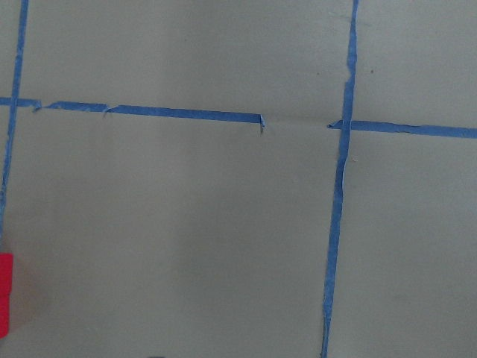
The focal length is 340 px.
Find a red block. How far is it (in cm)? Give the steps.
Location: (5, 257)
Endpoints: (6, 253), (6, 335)
Span in pixels = 335 − 253 = 82 px
True span ≈ 9.8 cm
Depth = focal length × true span ÷ span in pixels = 340 × 9.8 ÷ 82 = 40.6 cm
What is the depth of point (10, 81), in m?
0.425
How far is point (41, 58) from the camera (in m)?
0.420
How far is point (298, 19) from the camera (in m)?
0.374
